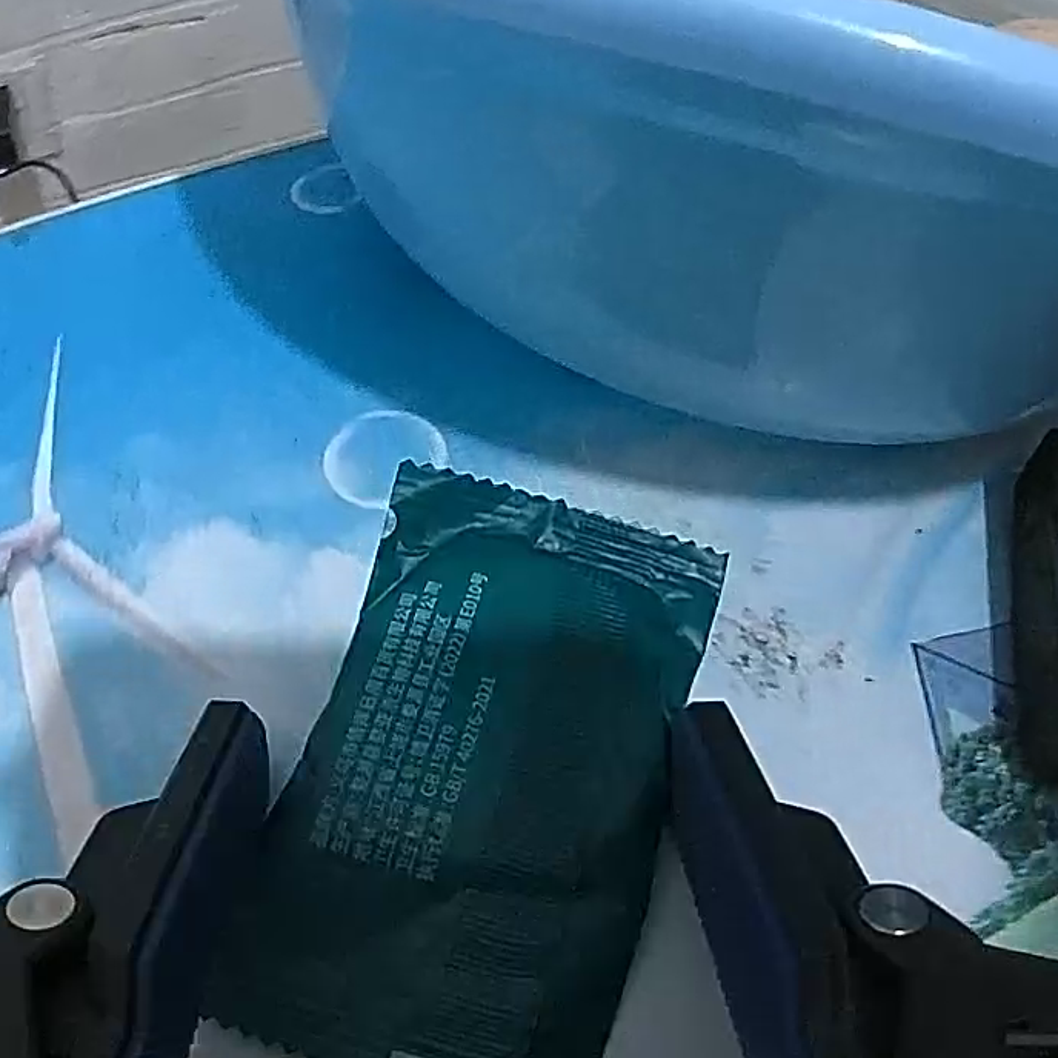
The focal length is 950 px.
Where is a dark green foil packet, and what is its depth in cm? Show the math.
Location: (502, 791)
Edges: (308, 740), (657, 856)
Span in the image = √((657 − 308)² + (856 − 740)²) = 368 px
Physical span ≈ 4.7 cm
Distance = focal length × physical span ÷ span in the image = 950 × 4.7 ÷ 368 = 12.1 cm
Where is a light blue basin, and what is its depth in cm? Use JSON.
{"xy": [763, 188], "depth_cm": 9.8}
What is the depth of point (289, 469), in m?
0.159
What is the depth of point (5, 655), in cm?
13.6
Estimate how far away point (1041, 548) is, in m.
0.131
